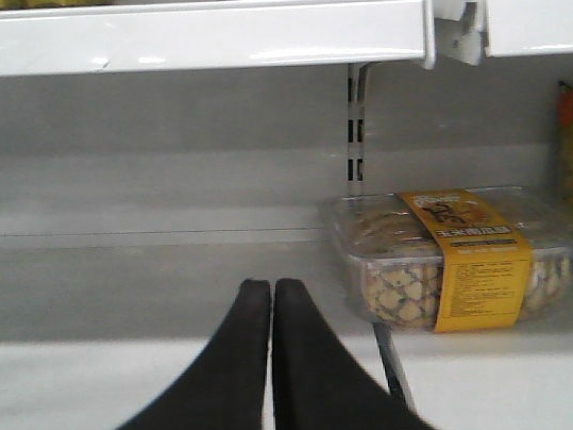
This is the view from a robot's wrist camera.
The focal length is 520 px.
> 200 mm: is the yellow label at 453,262 farther than that from the camera?
yes
> Where along the depth axis is pixel 355,324, counting from the camera?
Depth: 508 mm.
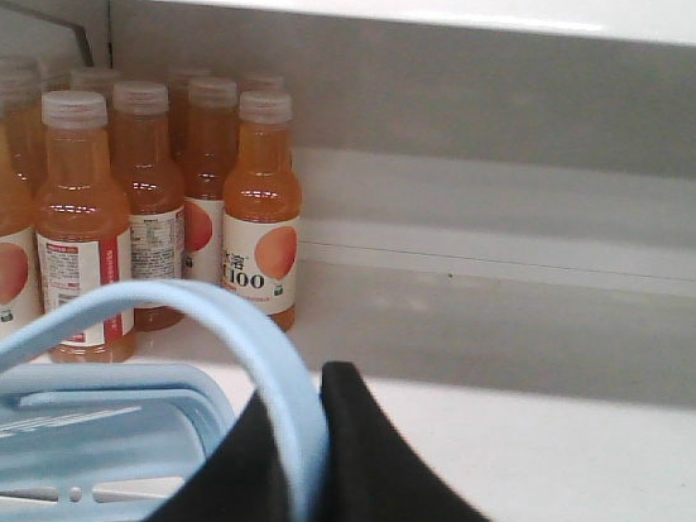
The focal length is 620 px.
> 300 mm: is the white shelf at 528,325 farther than that from the camera?
yes
> Where along the depth axis is pixel 633,70, counting from the camera?
Depth: 602 mm.
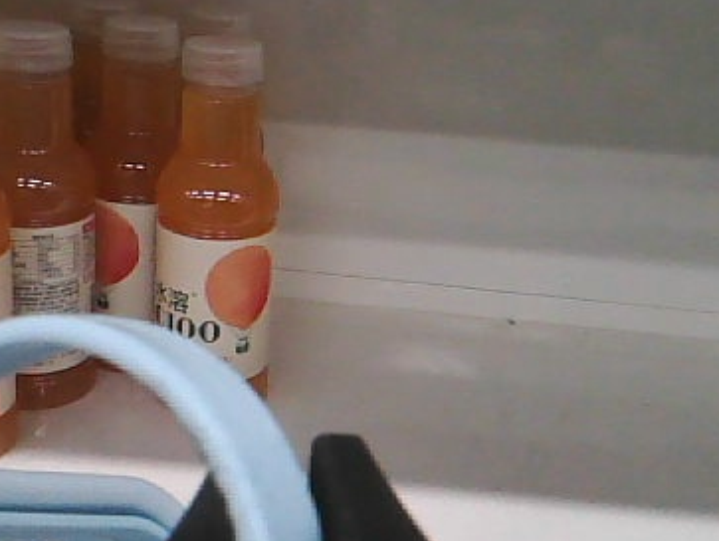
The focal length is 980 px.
> 400 mm: is pixel 521,345 farther than that from the camera?
yes
> Where along the depth axis is pixel 294,179, counting from the camera?
Depth: 670 mm.
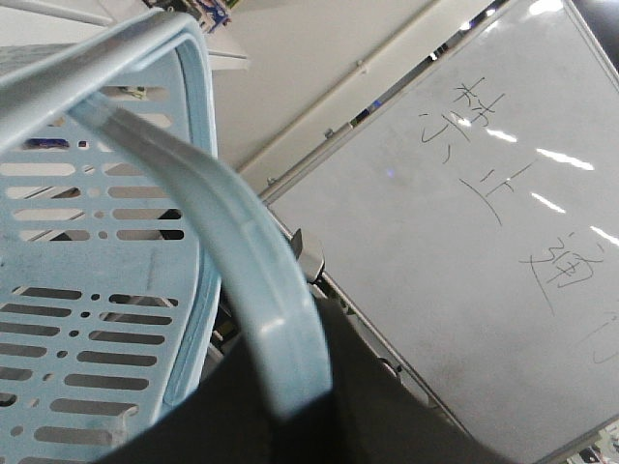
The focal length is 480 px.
> 2500 mm: is the whiteboard at 463,243 farther than that from the camera?
no
> Where along the depth axis is pixel 174,246, counting from the camera?
Depth: 317 mm.
